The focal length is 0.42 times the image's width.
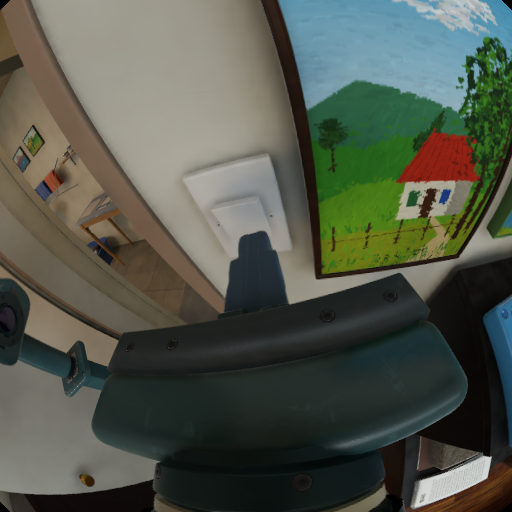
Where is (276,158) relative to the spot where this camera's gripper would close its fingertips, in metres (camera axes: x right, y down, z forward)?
(0.017, -0.071, 0.008)

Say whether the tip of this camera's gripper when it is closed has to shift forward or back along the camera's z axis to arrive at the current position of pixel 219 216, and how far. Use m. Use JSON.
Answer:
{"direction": "forward", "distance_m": 0.039}

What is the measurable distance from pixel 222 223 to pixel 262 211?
0.137ft

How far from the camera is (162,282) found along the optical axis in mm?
1986

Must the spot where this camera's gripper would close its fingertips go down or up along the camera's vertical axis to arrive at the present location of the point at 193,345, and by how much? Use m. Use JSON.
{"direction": "down", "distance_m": 0.036}

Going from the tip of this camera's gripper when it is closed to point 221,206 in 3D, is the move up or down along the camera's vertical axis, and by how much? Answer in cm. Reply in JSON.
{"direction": "up", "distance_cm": 3.5}

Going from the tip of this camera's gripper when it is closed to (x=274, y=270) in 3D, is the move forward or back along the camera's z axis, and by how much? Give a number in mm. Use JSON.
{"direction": "back", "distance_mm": 48}

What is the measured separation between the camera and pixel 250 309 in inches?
3.43

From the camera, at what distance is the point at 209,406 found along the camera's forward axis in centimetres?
4.2

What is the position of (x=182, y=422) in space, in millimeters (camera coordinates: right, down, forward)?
(-18, 41, 39)

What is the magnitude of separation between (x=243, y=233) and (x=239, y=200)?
4.4 cm

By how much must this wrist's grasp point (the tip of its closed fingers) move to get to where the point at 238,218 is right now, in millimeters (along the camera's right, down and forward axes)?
(-16, -27, 42)

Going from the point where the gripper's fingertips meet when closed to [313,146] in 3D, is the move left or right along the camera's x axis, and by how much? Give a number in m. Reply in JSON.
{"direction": "right", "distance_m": 0.039}

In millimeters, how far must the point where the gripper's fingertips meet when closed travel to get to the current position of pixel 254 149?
76

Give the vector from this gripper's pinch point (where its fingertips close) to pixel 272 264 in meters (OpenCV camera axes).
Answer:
(0.008, 0.012, -0.044)

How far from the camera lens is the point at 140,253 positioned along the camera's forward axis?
7.802 feet

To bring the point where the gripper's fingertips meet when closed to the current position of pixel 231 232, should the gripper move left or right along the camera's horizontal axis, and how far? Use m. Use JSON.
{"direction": "left", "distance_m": 0.025}

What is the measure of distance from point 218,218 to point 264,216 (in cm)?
4.3

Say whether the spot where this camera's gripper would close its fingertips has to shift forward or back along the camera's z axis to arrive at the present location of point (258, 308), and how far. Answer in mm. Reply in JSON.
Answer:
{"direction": "back", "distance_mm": 66}

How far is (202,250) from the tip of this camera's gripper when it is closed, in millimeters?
132
